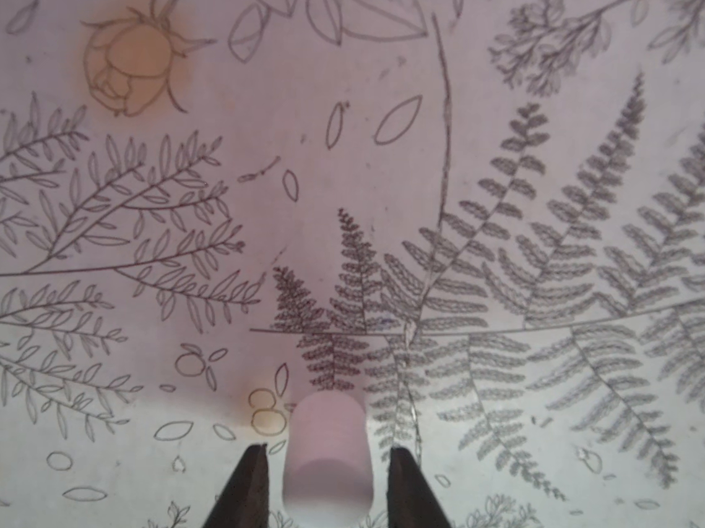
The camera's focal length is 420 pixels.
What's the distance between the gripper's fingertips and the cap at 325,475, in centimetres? 1.0
